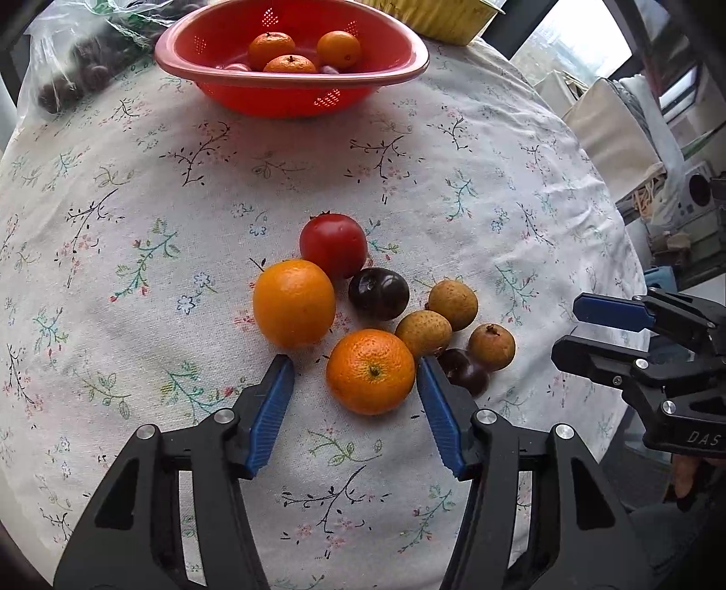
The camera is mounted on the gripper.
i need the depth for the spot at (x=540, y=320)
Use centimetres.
From the viewpoint of this photo, the spot at (x=540, y=320) is 17.1 centimeters away.

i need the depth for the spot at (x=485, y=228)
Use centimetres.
From the viewpoint of this photo, the spot at (x=485, y=228) is 17.8 centimeters away.

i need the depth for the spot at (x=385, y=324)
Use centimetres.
From the viewpoint of this photo, the spot at (x=385, y=324) is 14.3 centimeters away.

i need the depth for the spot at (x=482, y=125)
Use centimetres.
From the viewpoint of this photo, the spot at (x=482, y=125) is 22.0 centimeters away.

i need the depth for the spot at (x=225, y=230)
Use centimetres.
From the viewpoint of this photo, the spot at (x=225, y=230) is 13.3 centimeters away.

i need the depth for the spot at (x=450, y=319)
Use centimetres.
From the viewpoint of this photo, the spot at (x=450, y=319) is 13.4 centimeters away.

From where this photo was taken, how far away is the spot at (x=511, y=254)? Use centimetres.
In camera coordinates, the spot at (x=511, y=254) has a depth of 17.8 centimeters.

